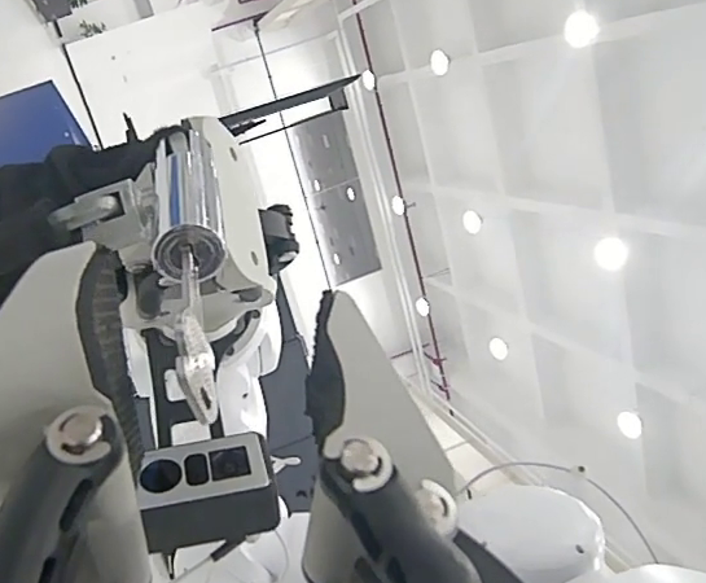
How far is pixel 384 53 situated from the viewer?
6.741m

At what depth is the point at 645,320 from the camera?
16.136 feet

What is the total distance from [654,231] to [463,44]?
2.301 m

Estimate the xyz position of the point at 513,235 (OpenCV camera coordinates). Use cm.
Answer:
(138.6, -49.1, 580.1)

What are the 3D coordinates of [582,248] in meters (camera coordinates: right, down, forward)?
(1.758, -0.334, 5.216)

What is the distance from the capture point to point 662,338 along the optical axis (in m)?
4.833

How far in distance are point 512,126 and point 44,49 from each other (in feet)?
15.234

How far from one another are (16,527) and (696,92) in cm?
462.9

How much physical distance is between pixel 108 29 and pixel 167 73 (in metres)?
0.777

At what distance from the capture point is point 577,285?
5383mm

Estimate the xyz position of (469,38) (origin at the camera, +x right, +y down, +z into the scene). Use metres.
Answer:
(0.972, -2.143, 5.540)

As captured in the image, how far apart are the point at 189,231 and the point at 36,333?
0.065 meters

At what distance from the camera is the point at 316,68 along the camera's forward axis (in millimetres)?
6983

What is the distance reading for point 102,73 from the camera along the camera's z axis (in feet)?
20.824

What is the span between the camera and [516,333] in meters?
6.197

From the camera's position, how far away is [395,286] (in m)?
7.171

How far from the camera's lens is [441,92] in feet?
20.027

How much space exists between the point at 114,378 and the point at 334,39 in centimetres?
744.8
